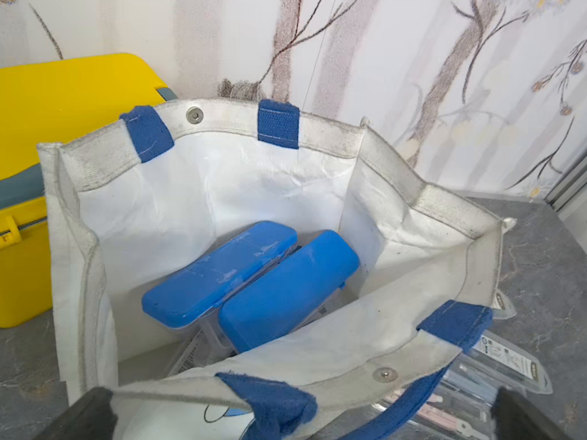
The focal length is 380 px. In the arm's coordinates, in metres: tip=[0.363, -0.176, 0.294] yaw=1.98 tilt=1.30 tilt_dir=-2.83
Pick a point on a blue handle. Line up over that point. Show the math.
Blue handle: pixel (267, 420)
Going straight down, the gripper lands: below the picture
Offset right in the picture ≈ 0.006 m
Offset up in the picture ≈ 0.017 m
Picture right, in the arm's axes = (cos(yaw), sin(yaw)) = (cos(1.98), sin(1.98)) = (-0.398, 0.917)
Picture up, in the arm's axes = (-sin(yaw), cos(yaw)) = (-0.917, -0.398)
Move = offset right × picture right + offset up × picture up = 0.006 × (-0.398, 0.917) + 0.017 × (-0.917, -0.398) = (-0.018, -0.001) m
Goal = tip + move = (0.363, -0.176) + (-0.018, -0.001) = (0.345, -0.177) m
Length of the move = √((-0.018)² + (-0.001)²) = 0.018 m
Lined up before the move (within 0.02 m)? 0.018 < 0.02, so yes
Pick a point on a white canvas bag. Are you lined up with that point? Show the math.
White canvas bag: pixel (215, 185)
Going straight down, the gripper lands: below the picture
Offset right in the picture ≈ -0.035 m
Offset up in the picture ≈ 0.214 m
Picture right, in the arm's axes = (cos(yaw), sin(yaw)) = (cos(1.98), sin(1.98)) = (-0.398, 0.917)
Picture up, in the arm's axes = (-sin(yaw), cos(yaw)) = (-0.917, -0.398)
Move = offset right × picture right + offset up × picture up = -0.035 × (-0.398, 0.917) + 0.214 × (-0.917, -0.398) = (-0.182, -0.117) m
Goal = tip + move = (0.363, -0.176) + (-0.182, -0.117) = (0.181, -0.293) m
Length of the move = √((-0.182)² + (-0.117)²) = 0.216 m
Lined up (within 0.02 m)? 0.216 ≥ 0.02, so no
